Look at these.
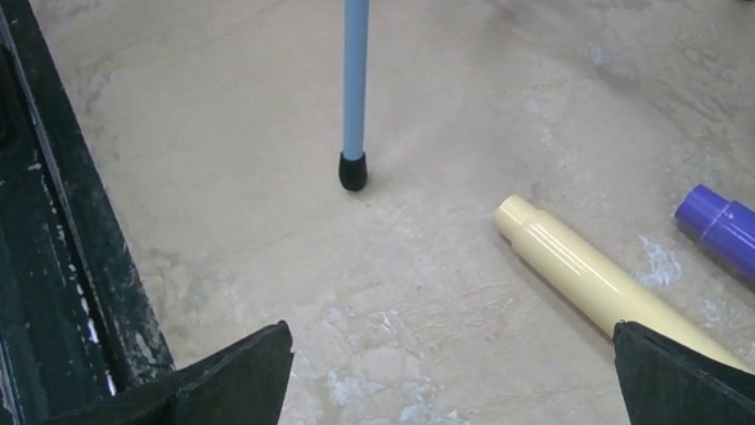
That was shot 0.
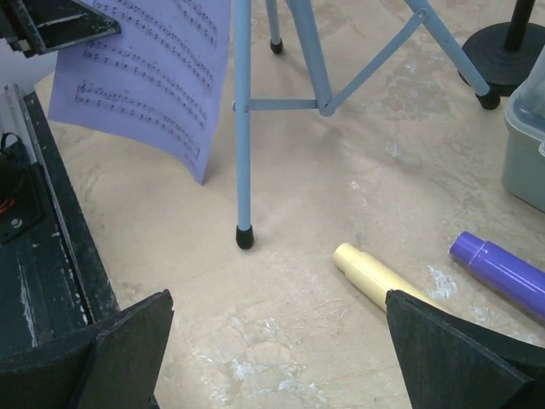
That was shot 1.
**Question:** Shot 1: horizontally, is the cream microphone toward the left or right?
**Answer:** Right.

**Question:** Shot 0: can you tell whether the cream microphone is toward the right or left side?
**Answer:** Right.

